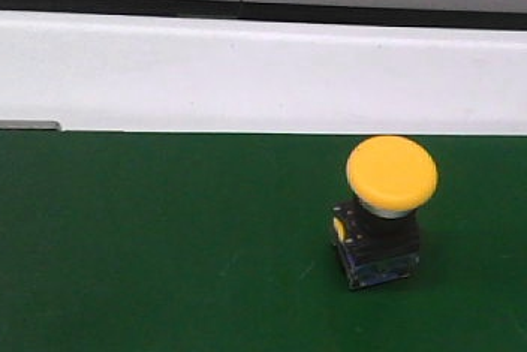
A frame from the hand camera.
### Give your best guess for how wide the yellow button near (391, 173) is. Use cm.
around 3.7cm

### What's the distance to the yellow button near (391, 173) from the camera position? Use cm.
around 30.5cm

